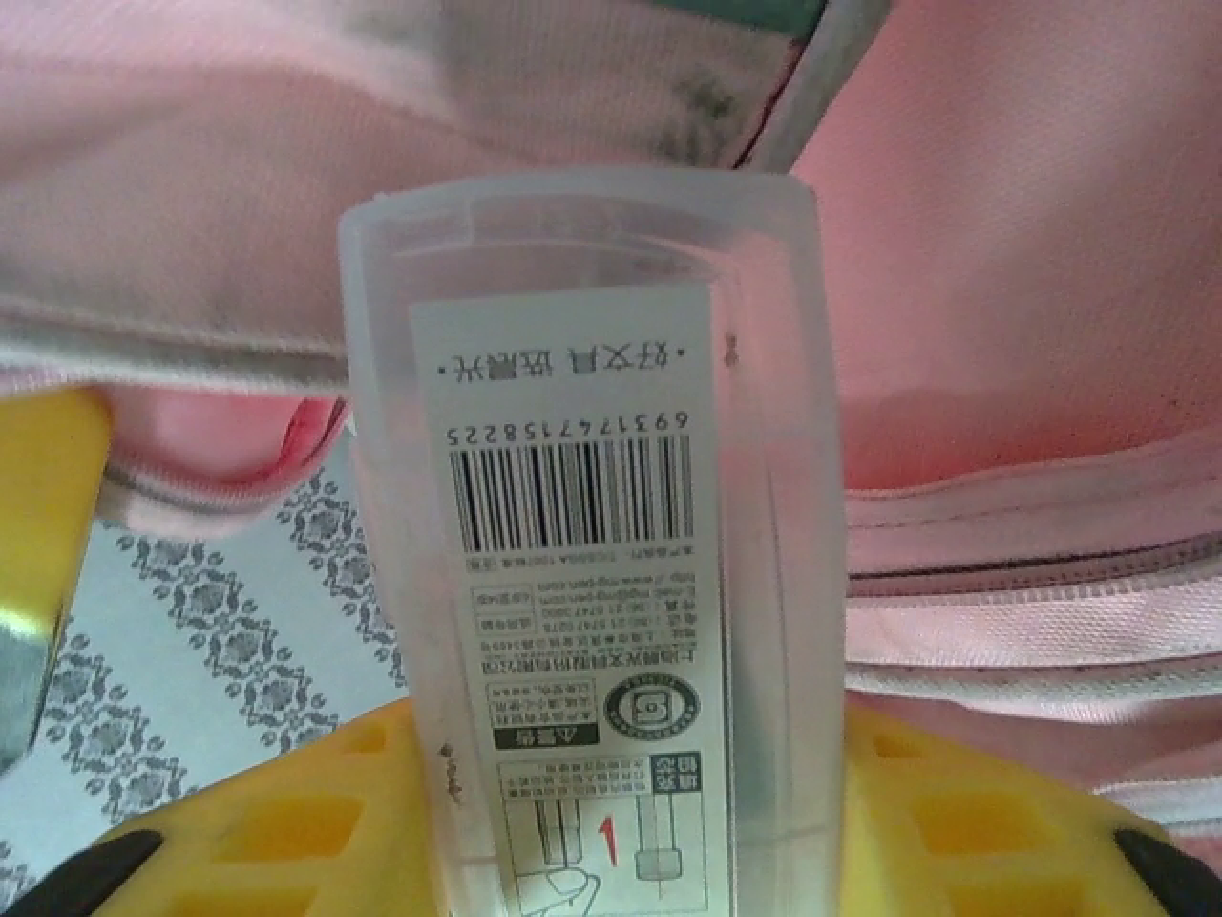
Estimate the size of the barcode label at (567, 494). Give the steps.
True size ~ 2.3 cm
Edge pixels: (457, 503), (691, 486)
Apparent size = sqrt((691 - 457)**2 + (503 - 486)**2) = 235 px
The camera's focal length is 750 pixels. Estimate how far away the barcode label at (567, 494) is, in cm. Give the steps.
Distance = focal length * true size / apparent size = 750 * 2.3 / 235 = 7.3 cm
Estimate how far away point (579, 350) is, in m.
0.069
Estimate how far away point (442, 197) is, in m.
0.066
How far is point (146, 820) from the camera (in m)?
0.065
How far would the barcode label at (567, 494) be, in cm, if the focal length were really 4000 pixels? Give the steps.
Distance = focal length * true size / apparent size = 4000 * 2.3 / 235 = 39.1 cm
